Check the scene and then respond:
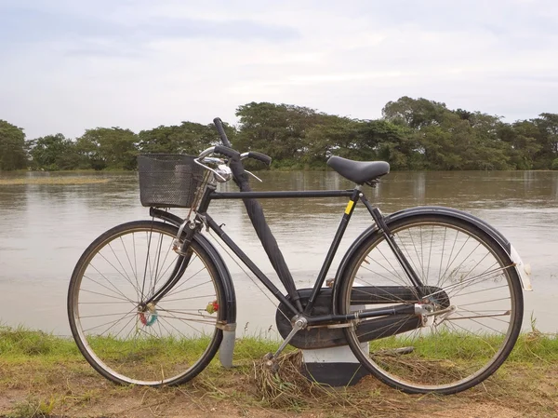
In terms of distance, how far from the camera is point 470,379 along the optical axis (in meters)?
2.59

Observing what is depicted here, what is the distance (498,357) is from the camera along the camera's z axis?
255 centimetres

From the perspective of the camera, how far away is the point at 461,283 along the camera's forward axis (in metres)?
2.58

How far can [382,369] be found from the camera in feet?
8.98

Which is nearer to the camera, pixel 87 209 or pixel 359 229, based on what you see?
pixel 359 229

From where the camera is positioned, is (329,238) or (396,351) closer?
(396,351)

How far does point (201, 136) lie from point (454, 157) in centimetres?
1997

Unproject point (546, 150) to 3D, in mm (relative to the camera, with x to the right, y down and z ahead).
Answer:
(21499, -4711, 50344)

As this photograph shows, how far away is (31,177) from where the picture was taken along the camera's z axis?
3122 cm

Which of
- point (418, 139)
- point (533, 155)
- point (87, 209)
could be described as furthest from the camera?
point (533, 155)

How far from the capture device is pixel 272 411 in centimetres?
251

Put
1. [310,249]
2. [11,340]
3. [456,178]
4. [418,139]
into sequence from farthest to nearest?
[418,139], [456,178], [310,249], [11,340]

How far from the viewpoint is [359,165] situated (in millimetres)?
2555

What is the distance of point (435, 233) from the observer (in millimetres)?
7402

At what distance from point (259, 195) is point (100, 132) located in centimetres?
4743

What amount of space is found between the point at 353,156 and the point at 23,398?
121 ft

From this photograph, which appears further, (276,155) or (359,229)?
(276,155)

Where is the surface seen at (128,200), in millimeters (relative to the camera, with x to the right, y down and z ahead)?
(-3403, -190, 14188)

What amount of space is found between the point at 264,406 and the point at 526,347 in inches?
58.1

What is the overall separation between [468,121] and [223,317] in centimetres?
4912

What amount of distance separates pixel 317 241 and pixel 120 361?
477 cm

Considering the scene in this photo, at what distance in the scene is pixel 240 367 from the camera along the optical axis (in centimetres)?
299

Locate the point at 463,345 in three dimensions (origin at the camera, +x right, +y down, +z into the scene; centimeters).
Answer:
(97, 72, 328)
